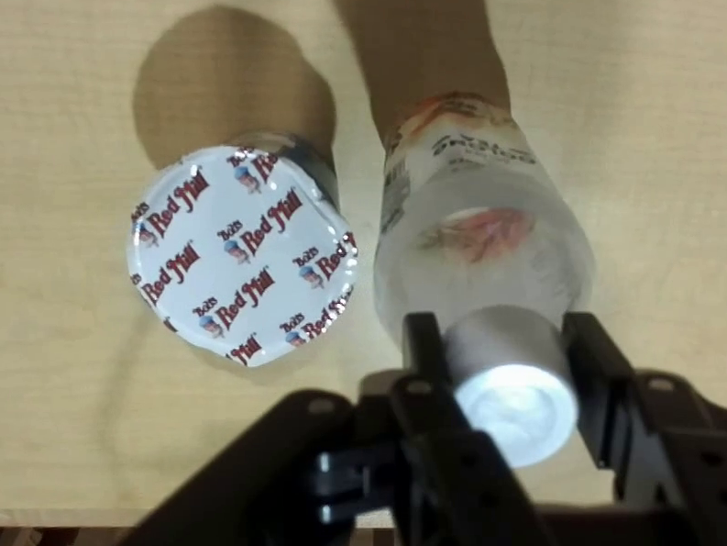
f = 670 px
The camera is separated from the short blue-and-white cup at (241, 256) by 0.285 m.
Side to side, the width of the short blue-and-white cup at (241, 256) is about 0.095 m.
